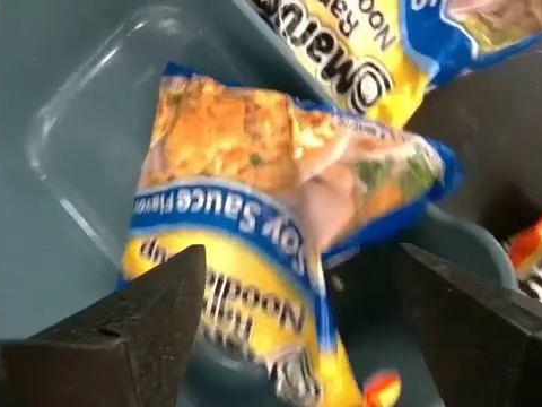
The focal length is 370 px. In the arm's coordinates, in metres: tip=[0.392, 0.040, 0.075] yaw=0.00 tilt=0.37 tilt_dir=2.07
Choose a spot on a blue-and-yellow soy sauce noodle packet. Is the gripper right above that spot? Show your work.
Blue-and-yellow soy sauce noodle packet: pixel (277, 215)
Going straight down, the gripper lands at: (309, 264)
Offset right in the picture ≈ -0.010 m
Offset up in the picture ≈ 0.014 m
Picture right, in the arm's axes = (cos(yaw), sin(yaw)) = (cos(0.00), sin(0.00)) = (1.000, 0.000)
Picture up, in the arm's axes = (-sin(yaw), cos(yaw)) = (0.000, 1.000)
Move = offset right · picture right + offset up · picture up = -0.010 · (1.000, 0.000) + 0.014 · (0.000, 1.000) = (-0.010, 0.014) m
Goal = tip + move = (0.392, 0.040) + (-0.010, 0.014) = (0.382, 0.054) m
Distance to move = √((-0.010)² + 0.014²) = 0.017 m
Lined up (within 0.02 m)? 0.017 < 0.02, so yes
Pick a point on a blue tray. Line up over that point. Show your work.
Blue tray: pixel (52, 170)
Going straight down, the gripper lands at: (309, 264)
Offset right in the picture ≈ -0.136 m
Offset up in the picture ≈ 0.031 m
Picture right, in the arm's axes = (cos(yaw), sin(yaw)) = (cos(0.00), sin(0.00)) = (1.000, 0.000)
Picture up, in the arm's axes = (-sin(yaw), cos(yaw)) = (0.000, 1.000)
Move = offset right · picture right + offset up · picture up = -0.136 · (1.000, 0.000) + 0.031 · (0.000, 1.000) = (-0.136, 0.031) m
Goal = tip + move = (0.392, 0.040) + (-0.136, 0.031) = (0.256, 0.071) m
Distance to move = √((-0.136)² + 0.031²) = 0.139 m
Lined up to begin with (within 0.02 m)? 0.139 ≥ 0.02, so no
